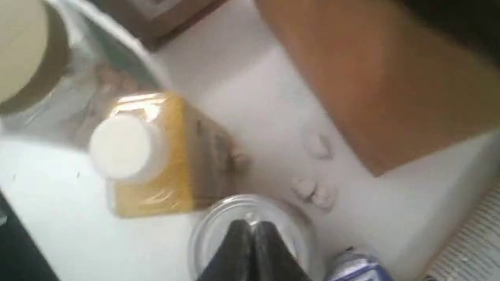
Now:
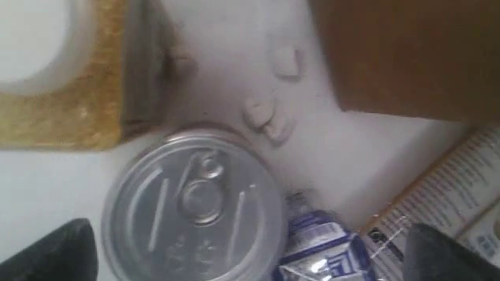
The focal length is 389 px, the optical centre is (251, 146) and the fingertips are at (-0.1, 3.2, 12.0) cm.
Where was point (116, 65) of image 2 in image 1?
[184, 163]
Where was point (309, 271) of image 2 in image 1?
out of view
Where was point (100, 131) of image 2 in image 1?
[179, 200]
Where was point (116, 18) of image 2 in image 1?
[178, 138]
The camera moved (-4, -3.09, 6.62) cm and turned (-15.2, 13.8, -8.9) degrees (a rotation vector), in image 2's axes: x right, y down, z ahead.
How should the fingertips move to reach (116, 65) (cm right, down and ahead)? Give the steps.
Same point in image 1: (184, 163)
Lens distortion: small
Corrected for the turn = (184, 163) rotated by (15.2, -13.8, 8.9) degrees = (84, 36)
Shift in x = 84 − 116 = -32 px
Pixels from centre = 84 − 251 = -167 px
Depth = (focal length × move right − pixels from centre × move ahead) / shift = (389 × (-4) − (-167) × 6.62) / (-32) = (-1556 − (-1105.54)) / (-32) = -450.46 / (-32) = 14.1 cm
Right of the camera = (x − centre x) × depth / focal length = (116 − 251) × 14.1 / 389 = -4.9 cm
Down from the camera = (y − centre y) × depth / focal length = (65 − 146) × 14.1 / 389 = -2.9 cm
From the fingertips = (right, down, depth) − fingertips = (-4.9, -2.9, 14.1) − (-0.1, 3.2, 12.0) = (-4.8, -6.1, 2.1) cm
Is that point where the fingertips would close? no
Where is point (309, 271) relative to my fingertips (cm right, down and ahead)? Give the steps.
Same point in image 1: out of view, so can't triangulate
Depth by eye ≈ 18.4 cm
Right of the camera = (x − centre x) × depth / focal length = (309 − 251) × 18.4 / 389 = 2.7 cm
Down from the camera = (y − centre y) × depth / focal length = (271 − 146) × 18.4 / 389 = 5.9 cm
From the fingertips = (right, down, depth) − fingertips = (2.7, 5.9, 18.4) − (-0.1, 3.2, 12.0) = (2.8, 2.7, 6.4) cm
Is that point where the fingertips would close? no
